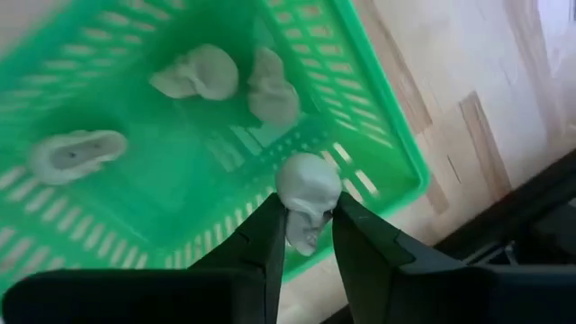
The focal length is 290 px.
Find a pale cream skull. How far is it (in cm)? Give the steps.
Pixel: (307, 188)
Endpoints: (276, 190), (330, 214)
Size in pixels = √((330 - 276)² + (214 - 190)²) = 59 px
Actual size ≈ 2.1 cm
Distance = focal length × actual size / size in pixels = 290 × 2.1 / 59 = 10.3 cm
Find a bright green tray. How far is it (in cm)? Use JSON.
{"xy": [162, 143], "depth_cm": 13.9}
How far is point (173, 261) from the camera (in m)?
0.16
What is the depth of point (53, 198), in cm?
13.1
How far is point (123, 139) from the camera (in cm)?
13.0
